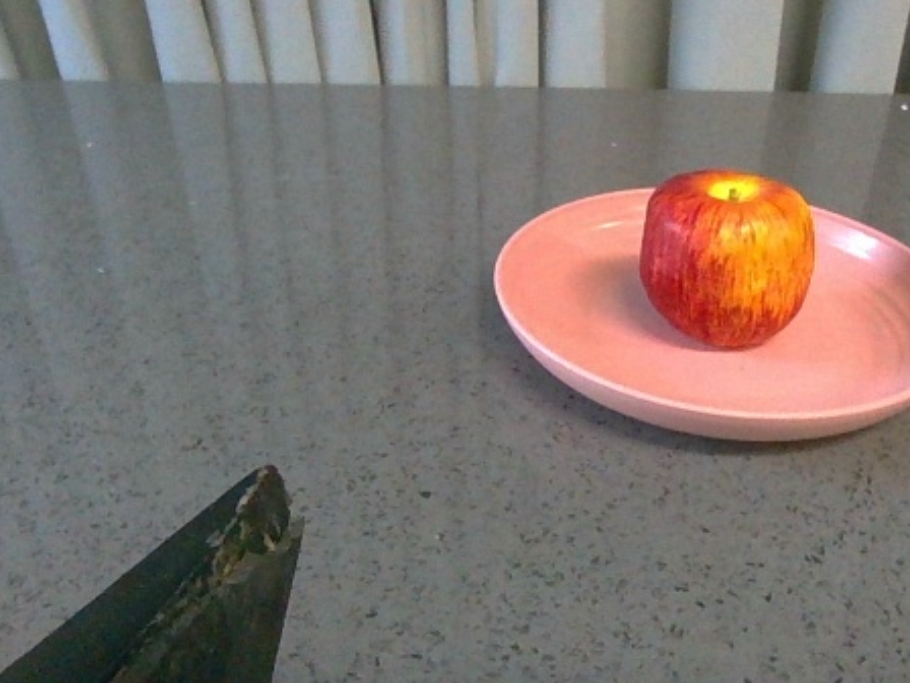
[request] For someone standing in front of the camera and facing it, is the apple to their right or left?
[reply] left
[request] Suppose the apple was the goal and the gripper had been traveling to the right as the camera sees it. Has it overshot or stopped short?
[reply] stopped short
